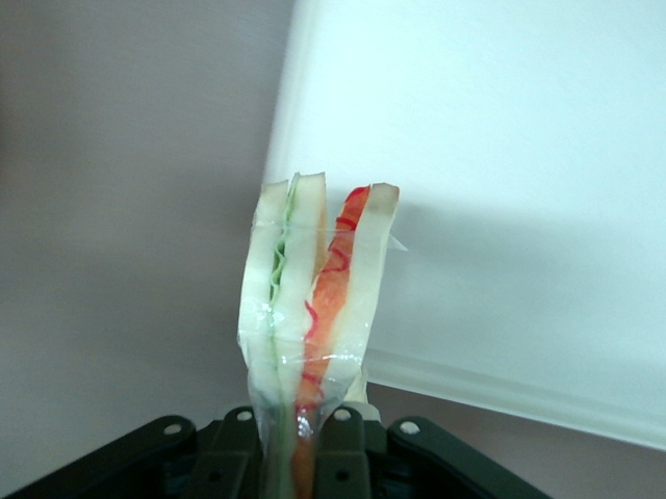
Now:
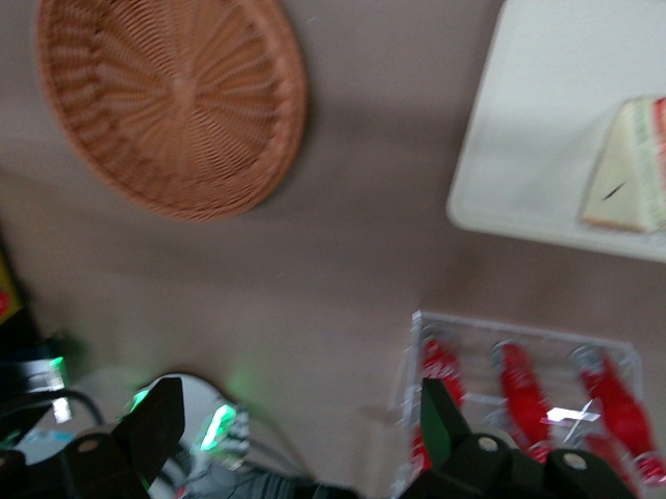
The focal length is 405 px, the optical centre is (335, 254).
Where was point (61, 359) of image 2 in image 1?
out of view
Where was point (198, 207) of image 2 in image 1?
out of view
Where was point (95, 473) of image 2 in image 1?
on the gripper
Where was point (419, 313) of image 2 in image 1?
out of view
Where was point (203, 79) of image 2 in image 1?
out of view
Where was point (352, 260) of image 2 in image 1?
[84, 402]
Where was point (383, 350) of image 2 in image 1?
out of view
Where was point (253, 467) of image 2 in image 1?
out of view
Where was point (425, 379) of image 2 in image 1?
on the gripper
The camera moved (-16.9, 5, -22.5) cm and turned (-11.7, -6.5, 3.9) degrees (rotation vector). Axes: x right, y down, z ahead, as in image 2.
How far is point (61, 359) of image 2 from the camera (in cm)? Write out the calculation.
Same point in image 1: out of view, so can't triangulate
Depth by eye ≈ 66.5 cm
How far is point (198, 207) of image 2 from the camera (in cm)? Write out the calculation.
Same point in image 1: out of view, so can't triangulate
Depth by eye ≈ 50.0 cm
